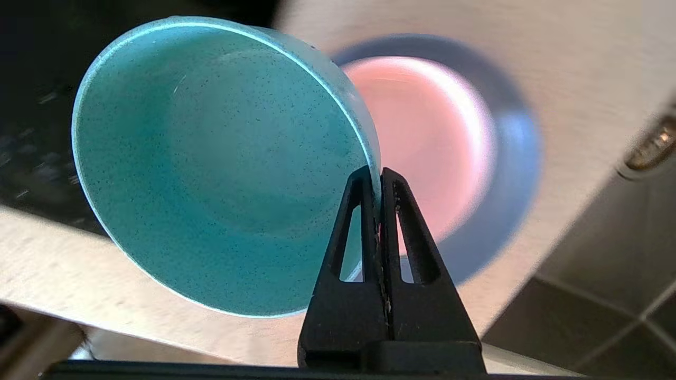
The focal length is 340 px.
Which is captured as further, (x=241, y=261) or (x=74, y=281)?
(x=74, y=281)

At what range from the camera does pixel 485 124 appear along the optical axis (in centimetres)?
25.6

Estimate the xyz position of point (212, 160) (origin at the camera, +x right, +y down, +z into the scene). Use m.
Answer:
(-0.073, -0.020, 0.196)

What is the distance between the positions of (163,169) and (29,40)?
0.415ft

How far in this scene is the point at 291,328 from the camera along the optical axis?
0.326 meters

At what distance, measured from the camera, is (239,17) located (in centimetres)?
21.8

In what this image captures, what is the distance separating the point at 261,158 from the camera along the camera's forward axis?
0.197 metres

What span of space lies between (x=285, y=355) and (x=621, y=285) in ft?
2.162

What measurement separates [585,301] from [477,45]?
1.958 feet

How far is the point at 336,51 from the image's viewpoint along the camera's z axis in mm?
230

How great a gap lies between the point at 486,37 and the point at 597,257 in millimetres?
568

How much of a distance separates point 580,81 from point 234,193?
0.265 meters

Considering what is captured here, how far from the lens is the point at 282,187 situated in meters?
0.202

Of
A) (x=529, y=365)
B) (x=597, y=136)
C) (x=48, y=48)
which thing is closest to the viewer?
(x=48, y=48)

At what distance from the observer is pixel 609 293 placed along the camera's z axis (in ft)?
2.106

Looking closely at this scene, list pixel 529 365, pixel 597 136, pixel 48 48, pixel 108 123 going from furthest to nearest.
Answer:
pixel 529 365 → pixel 597 136 → pixel 48 48 → pixel 108 123

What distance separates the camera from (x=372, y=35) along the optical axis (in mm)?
228

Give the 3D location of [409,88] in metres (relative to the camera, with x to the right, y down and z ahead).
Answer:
(0.050, -0.077, 0.246)

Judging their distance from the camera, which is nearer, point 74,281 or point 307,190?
point 307,190

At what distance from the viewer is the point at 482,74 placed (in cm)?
24.3

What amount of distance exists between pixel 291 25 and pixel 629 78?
258mm

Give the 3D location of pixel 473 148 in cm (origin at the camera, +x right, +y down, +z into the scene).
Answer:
(10.4, -3.7, 26.6)

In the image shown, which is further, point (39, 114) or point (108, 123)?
point (39, 114)
